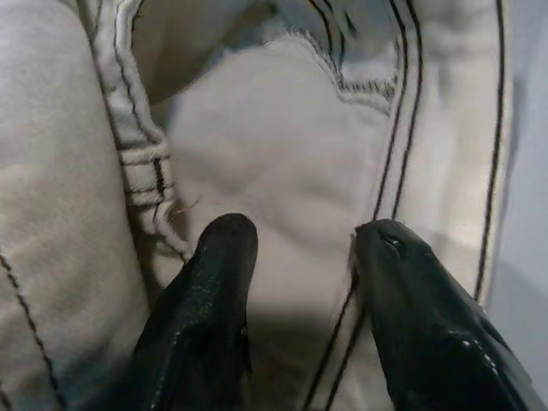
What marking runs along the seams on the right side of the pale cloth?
Lines of dark stitching run along the seams.
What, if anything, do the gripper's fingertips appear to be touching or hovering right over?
Pale stitched cloth
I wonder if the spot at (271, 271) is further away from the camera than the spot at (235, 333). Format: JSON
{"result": true}
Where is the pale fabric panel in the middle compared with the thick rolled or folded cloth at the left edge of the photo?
The middle panel is to the right of the thick rolled or folded cloth.
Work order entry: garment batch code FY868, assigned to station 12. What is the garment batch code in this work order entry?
The garment batch code is FY868.
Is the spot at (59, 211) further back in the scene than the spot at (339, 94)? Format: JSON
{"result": false}
